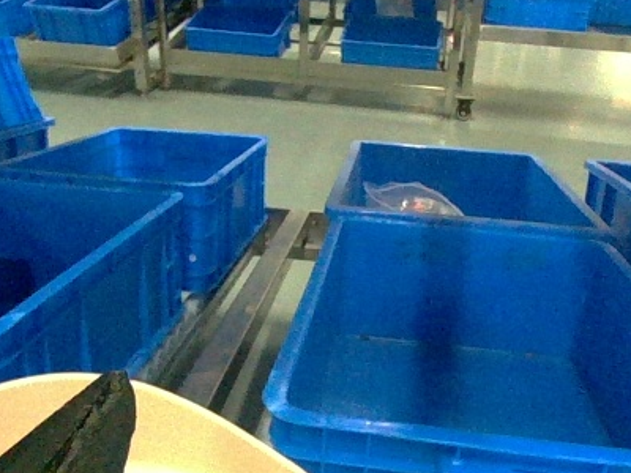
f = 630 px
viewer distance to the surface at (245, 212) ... 41.4 inches
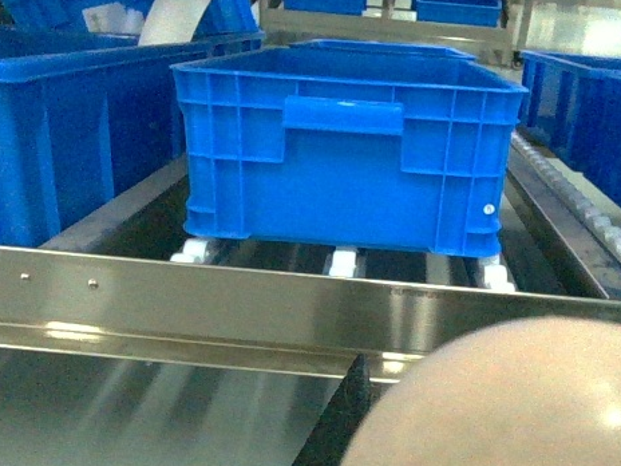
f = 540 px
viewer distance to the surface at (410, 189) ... 19.5 inches
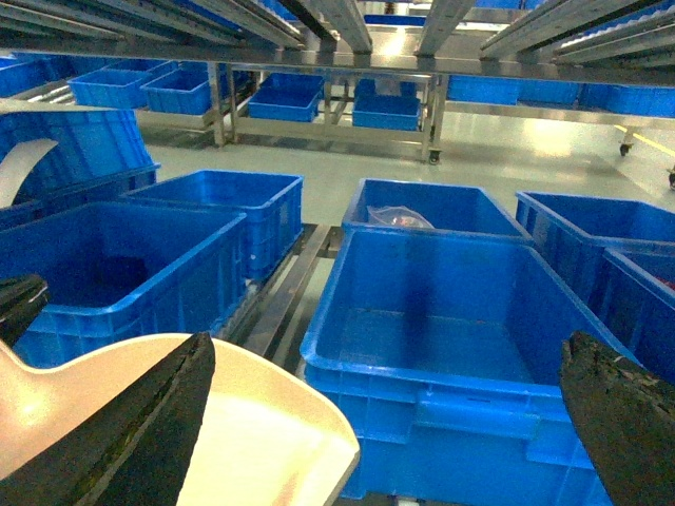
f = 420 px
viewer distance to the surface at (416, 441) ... 15.4 inches
